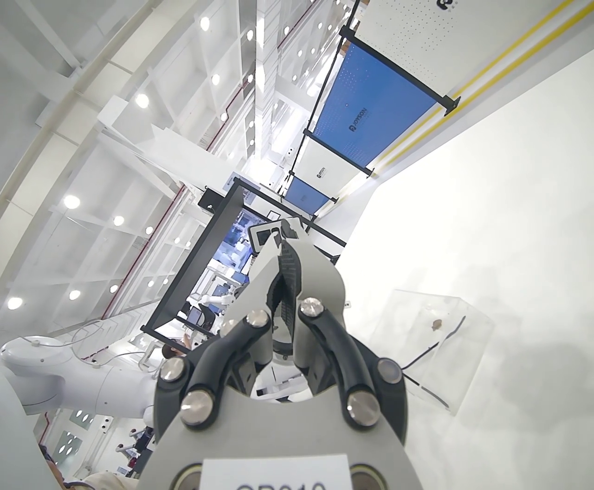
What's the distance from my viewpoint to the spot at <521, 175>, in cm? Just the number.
23.7
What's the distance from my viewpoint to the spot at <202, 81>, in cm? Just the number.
360.0
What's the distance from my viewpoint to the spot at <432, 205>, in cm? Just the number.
37.0
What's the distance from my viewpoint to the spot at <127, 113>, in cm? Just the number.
220.5
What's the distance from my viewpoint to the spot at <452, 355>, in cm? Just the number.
21.1
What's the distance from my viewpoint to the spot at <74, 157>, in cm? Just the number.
202.0
